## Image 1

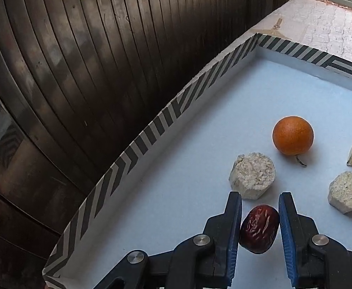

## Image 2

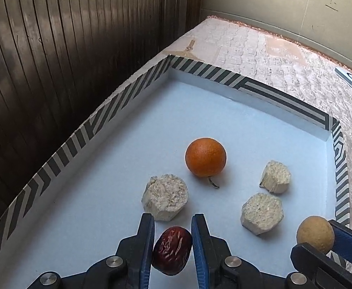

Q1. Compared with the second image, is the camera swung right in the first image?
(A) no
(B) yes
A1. A

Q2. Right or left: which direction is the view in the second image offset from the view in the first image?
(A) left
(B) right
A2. B

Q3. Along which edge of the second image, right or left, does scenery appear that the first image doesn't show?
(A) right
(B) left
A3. A

